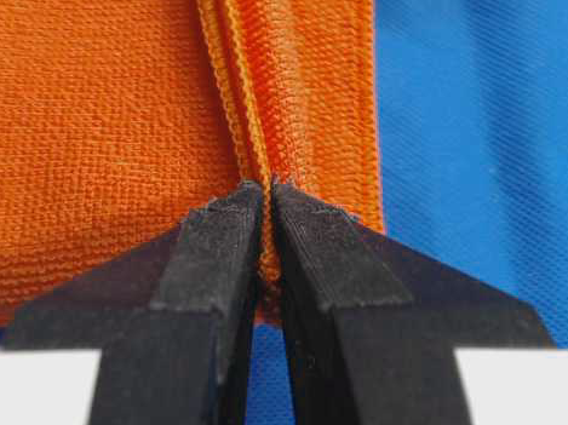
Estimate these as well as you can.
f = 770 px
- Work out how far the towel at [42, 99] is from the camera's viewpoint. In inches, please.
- 7.1 inches
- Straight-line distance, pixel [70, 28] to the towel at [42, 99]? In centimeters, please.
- 2.0 centimeters
